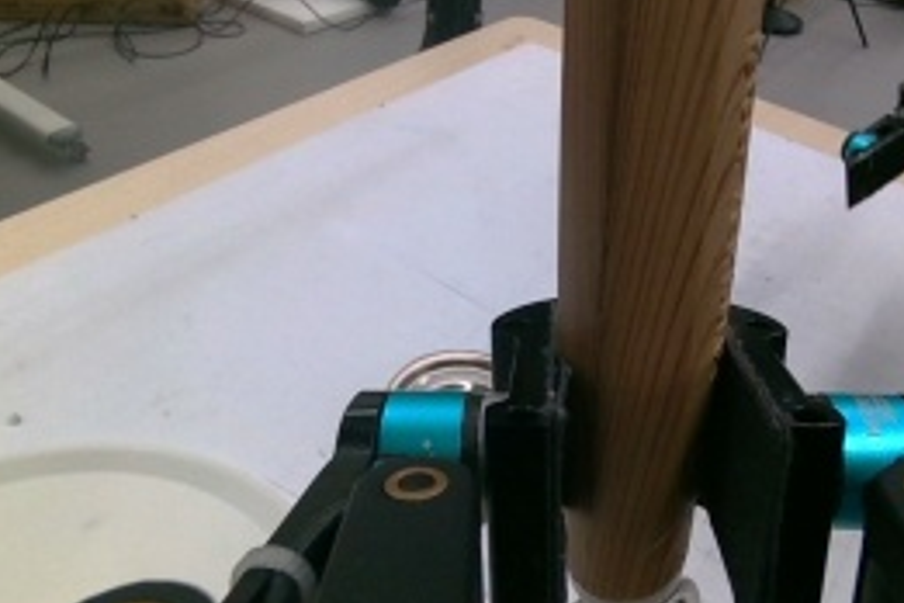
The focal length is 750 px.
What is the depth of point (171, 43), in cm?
197.6
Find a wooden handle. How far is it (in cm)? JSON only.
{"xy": [663, 22], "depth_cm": 7.3}
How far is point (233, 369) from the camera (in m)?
0.34
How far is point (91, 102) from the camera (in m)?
1.69
